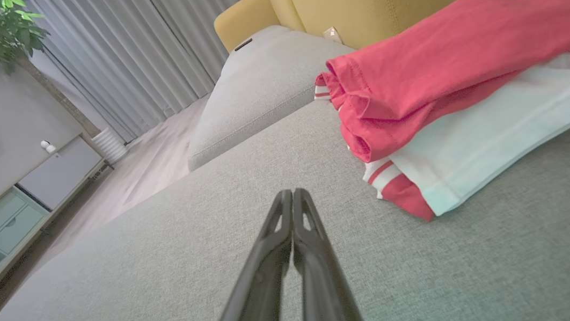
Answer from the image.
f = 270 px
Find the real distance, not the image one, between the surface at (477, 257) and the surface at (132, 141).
442.5 cm
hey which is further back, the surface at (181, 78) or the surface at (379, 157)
The surface at (181, 78)
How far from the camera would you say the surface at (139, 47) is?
344.0 cm
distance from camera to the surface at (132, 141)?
388.8 cm
